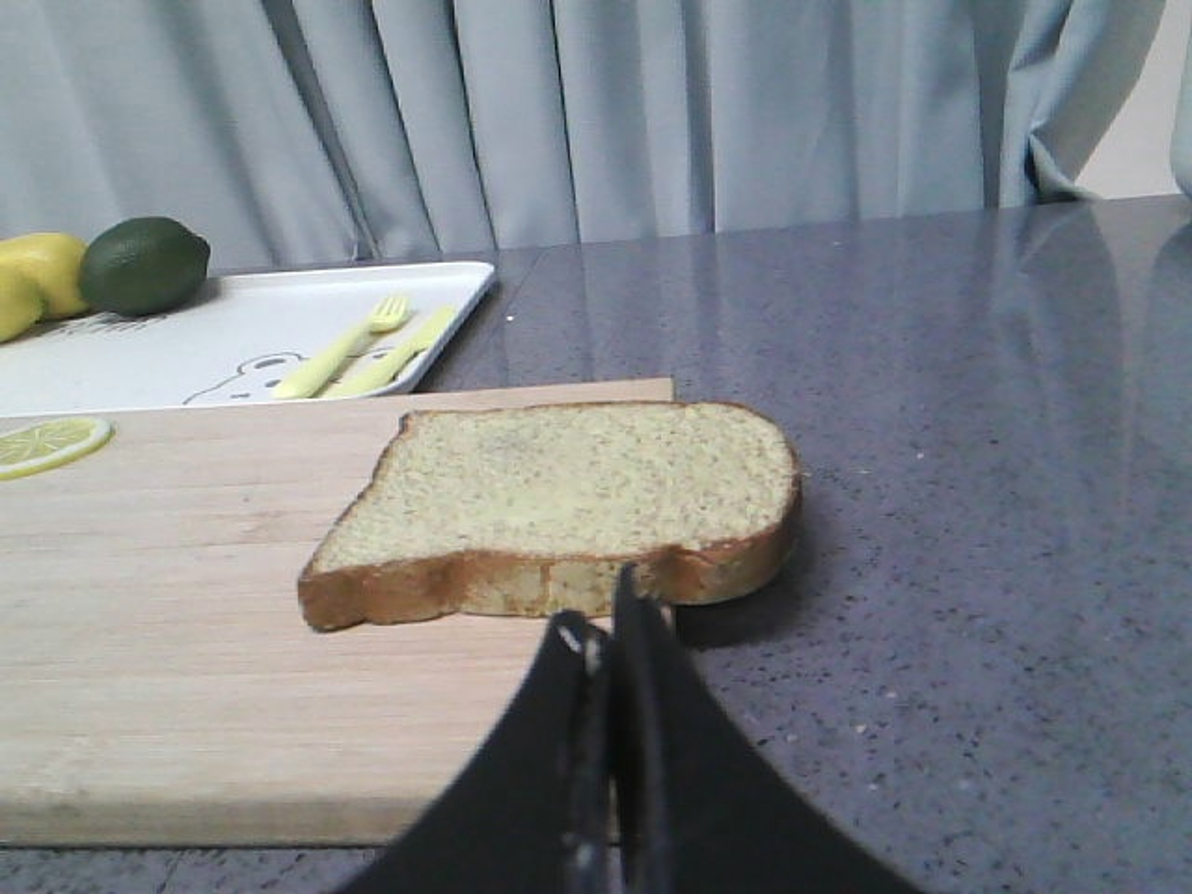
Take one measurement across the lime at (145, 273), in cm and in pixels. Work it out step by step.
True size ≈ 6.6 cm
Edge pixels: (145, 218), (145, 313)
Size in the image = 313 − 218 = 95 px
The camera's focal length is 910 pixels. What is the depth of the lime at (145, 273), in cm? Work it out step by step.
Depth = focal length × true size / size in the image = 910 × 6.6 / 95 = 63.2 cm
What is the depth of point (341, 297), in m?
0.661
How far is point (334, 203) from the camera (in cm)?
75.7
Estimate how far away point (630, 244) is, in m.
0.742
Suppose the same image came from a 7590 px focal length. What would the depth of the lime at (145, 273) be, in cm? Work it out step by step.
Depth = focal length × true size / size in the image = 7590 × 6.6 / 95 = 527.3 cm
